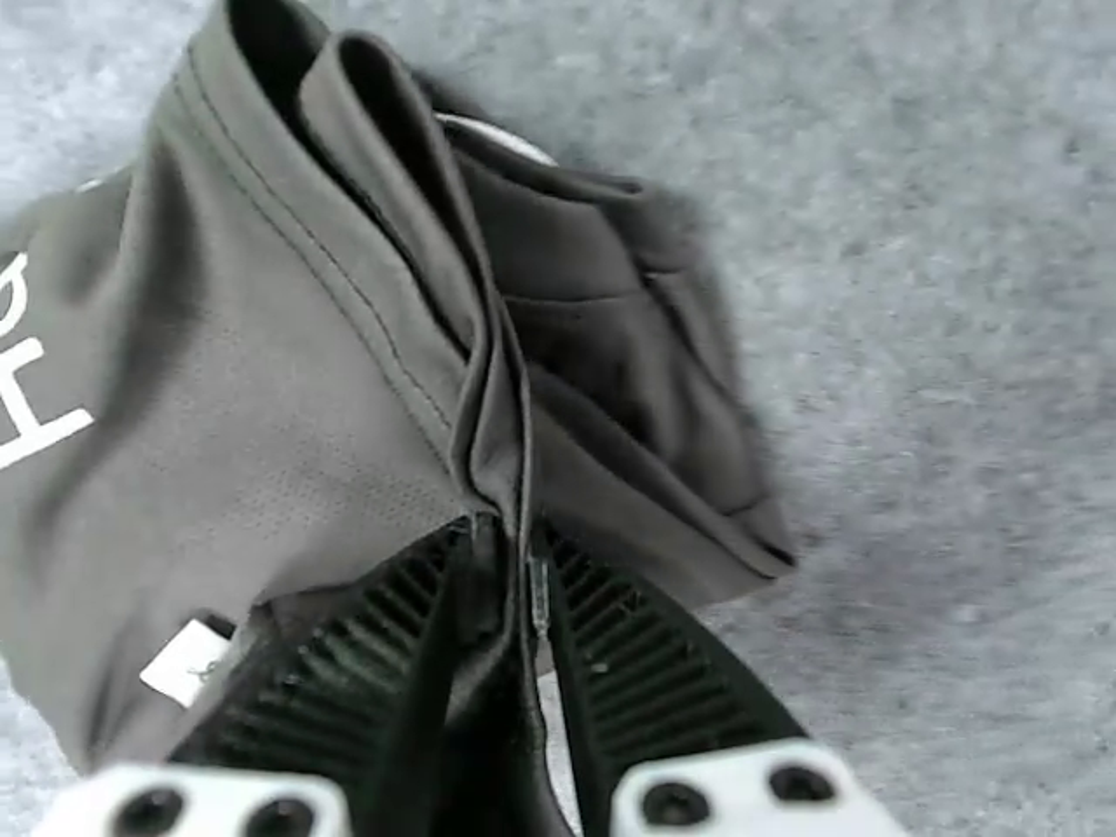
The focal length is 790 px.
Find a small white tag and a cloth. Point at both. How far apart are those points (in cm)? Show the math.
Small white tag: at (180, 670), depth ≈ 20.0 cm
Cloth: at (339, 326), depth ≈ 16.8 cm
Difference in the image plane ≈ 9.6 cm
Depth difference = 20.0 - 16.8 = 3.2 cm
Distance = √(difference in the image plane² + depth difference²) = √(9.6² + 3.2²) = 10.1 cm
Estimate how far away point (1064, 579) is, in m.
0.21
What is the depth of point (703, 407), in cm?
18.9
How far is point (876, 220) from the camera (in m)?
0.18
